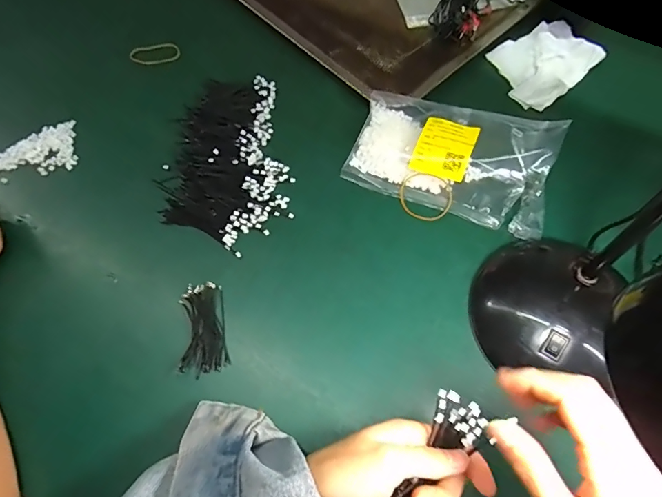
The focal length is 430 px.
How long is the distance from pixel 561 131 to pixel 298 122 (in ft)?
0.814

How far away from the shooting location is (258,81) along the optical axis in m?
0.466

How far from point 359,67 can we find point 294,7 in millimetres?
128

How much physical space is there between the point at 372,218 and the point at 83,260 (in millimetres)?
271

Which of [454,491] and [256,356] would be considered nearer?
[454,491]

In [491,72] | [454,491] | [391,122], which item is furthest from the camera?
[491,72]

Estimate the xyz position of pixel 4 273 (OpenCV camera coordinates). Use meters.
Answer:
(-0.299, 0.023, 0.390)

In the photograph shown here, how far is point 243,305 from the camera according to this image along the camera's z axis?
372 millimetres

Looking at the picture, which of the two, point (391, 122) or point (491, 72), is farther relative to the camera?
point (491, 72)

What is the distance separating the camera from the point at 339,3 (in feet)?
1.722

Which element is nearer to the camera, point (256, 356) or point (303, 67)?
point (256, 356)

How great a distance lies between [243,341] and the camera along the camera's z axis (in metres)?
0.358

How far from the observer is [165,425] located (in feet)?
1.076

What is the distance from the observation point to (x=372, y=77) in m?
0.473

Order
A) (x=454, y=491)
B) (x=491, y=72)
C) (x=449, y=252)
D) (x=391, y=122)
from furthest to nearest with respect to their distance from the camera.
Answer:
(x=491, y=72), (x=391, y=122), (x=449, y=252), (x=454, y=491)

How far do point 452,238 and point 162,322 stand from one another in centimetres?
26.8

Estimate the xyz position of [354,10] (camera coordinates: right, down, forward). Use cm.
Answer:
(2.9, -29.1, 51.9)

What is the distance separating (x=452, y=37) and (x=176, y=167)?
334 mm

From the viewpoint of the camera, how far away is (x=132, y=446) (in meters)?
0.318

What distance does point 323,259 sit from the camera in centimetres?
39.2

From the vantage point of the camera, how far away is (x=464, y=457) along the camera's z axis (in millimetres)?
260

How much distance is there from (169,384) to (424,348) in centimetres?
21.1

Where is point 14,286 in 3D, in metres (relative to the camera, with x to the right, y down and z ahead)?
(-0.287, 0.034, 0.385)
